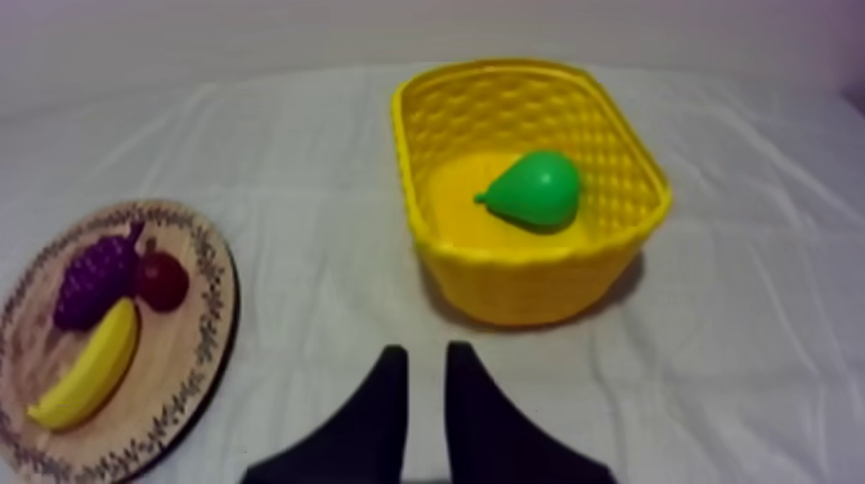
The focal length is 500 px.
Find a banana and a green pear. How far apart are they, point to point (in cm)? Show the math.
Banana: pixel (74, 399), depth: about 30.3 cm
Green pear: pixel (533, 196), depth: about 39.5 cm
Offset in the image plane: about 40.0 cm
Depth offset = 39.5 - 30.3 = 9.2 cm
Straight-line distance = sqrt(offset in the image plane^2 + depth offset^2) = sqrt(40.0^2 + 9.2^2) = 41.0 cm
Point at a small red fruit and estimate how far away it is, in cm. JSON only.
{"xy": [160, 273], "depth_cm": 36.8}
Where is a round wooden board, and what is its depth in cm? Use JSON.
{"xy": [101, 452], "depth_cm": 29.8}
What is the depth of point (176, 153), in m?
0.526
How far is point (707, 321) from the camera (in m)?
0.366
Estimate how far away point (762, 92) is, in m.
0.568
